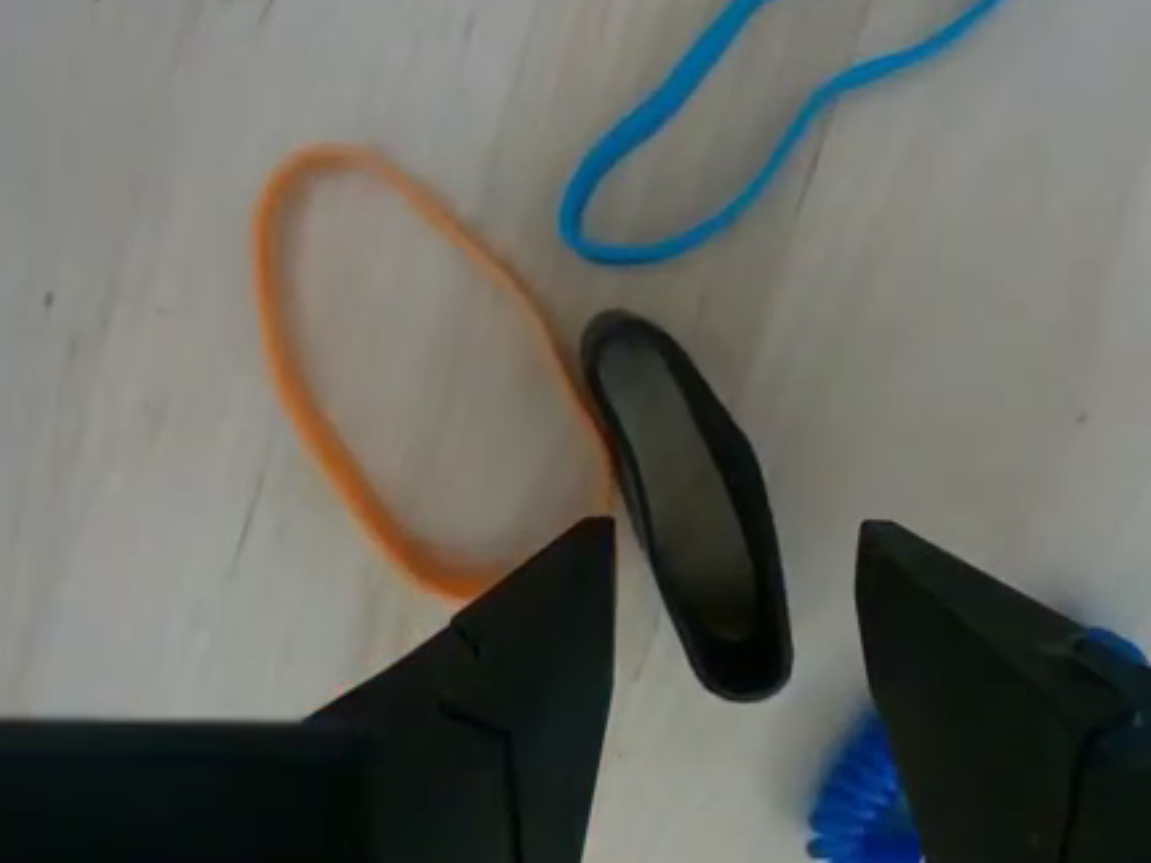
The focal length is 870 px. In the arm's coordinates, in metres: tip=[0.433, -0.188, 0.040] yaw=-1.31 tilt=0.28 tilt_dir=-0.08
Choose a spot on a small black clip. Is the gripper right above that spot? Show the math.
Small black clip: pixel (683, 518)
Going straight down, the gripper lands at: (702, 517)
Gap right in the picture ≈ -0.003 m
Gap up in the picture ≈ 0.000 m
Picture right, in the arm's axes = (cos(yaw), sin(yaw)) = (cos(-1.31), sin(-1.31)) = (0.258, -0.966)
Picture up, in the arm's axes = (-sin(yaw), cos(yaw)) = (0.966, 0.258)
Move = gap right · picture right + gap up · picture up = -0.003 · (0.258, -0.966) + 0.000 · (0.966, 0.258) = (-0.001, 0.003) m
Goal = tip + move = (0.433, -0.188) + (-0.001, 0.003) = (0.432, -0.185) m
Distance to move = √((-0.001)² + 0.003²) = 0.003 m
Lined up (within 0.02 m)? 0.003 < 0.02, so yes
